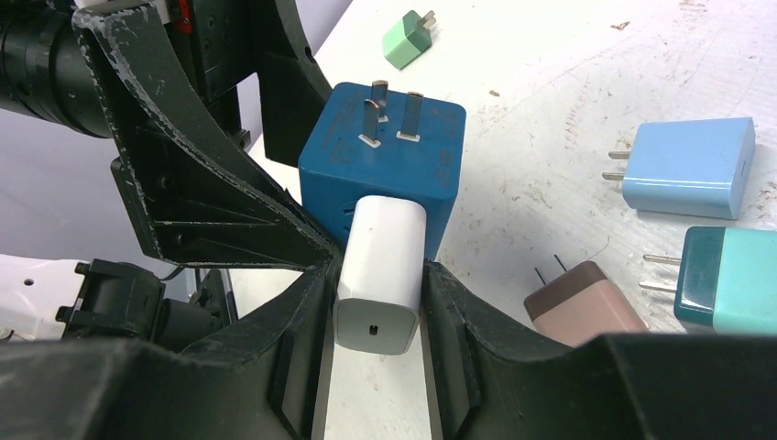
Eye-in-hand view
> Estimate, in the real 3D scene, the distance from the green plug near (409, 37) to the dark blue cube socket near (409, 170).
roughly 0.297 meters
> Quick question, how long is the white plug near (381, 274)?
roughly 0.055 meters
> I'm about to grab the white plug near (381, 274). How wide is it?
roughly 0.025 meters
> checking depth order, the green plug near (409, 37) or the white plug near (381, 274) nearer the camera?
the white plug
> camera to the dark blue cube socket near (409, 170) distance pls
roughly 0.146 meters
